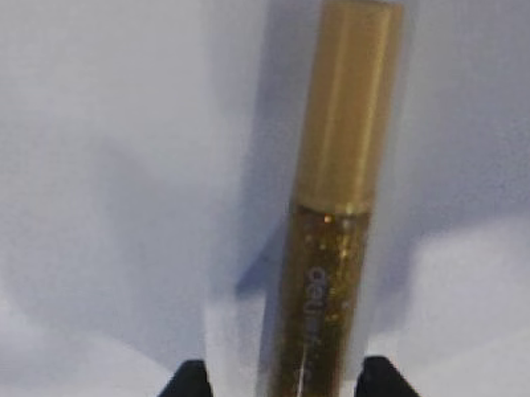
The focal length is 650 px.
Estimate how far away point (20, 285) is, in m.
0.129
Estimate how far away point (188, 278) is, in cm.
12.7
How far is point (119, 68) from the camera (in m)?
0.110
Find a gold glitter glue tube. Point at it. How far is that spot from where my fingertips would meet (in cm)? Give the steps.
Where the fingertips would meet: at (278, 377), depth ≈ 12.1 cm
Gold glitter glue tube: at (317, 344), depth ≈ 12.0 cm
Forward = object depth − fingertip depth = 12.0 − 12.1 = -0.1 cm
Right of the fingertips ≈ 0.7 cm
Down from the fingertips ≈ -0.6 cm
Straight-line distance = √(forward² + right² + down²) = √((-0.1)² + 0.7² + (-0.6)²) = 0.9 cm
